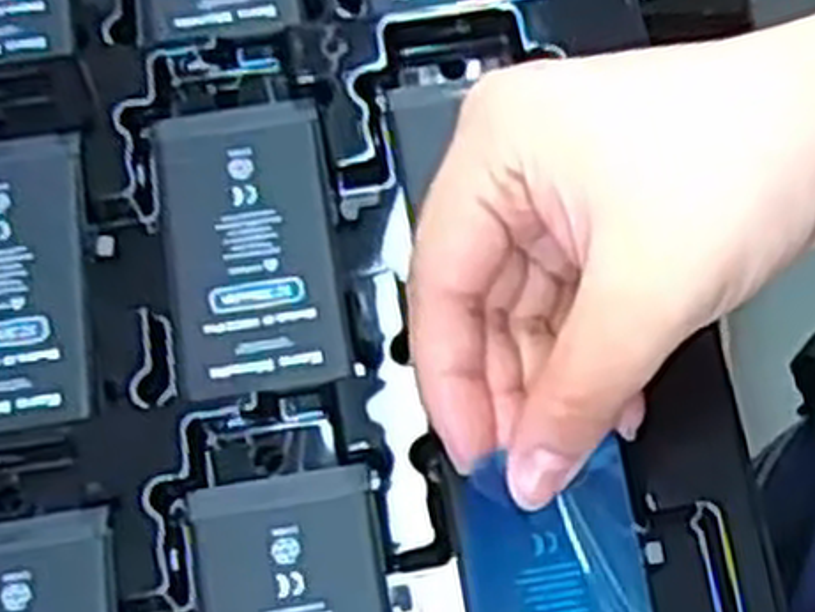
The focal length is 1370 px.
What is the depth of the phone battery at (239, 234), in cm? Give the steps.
Endpoints: (228, 109), (268, 391)
Real size ≈ 7.4 cm
Size in pixels = √((268 - 228)² + (391 - 109)²) = 285 px
Distance from the camera = focal length × real size / size in pixels = 1370 × 7.4 / 285 = 35.6 cm
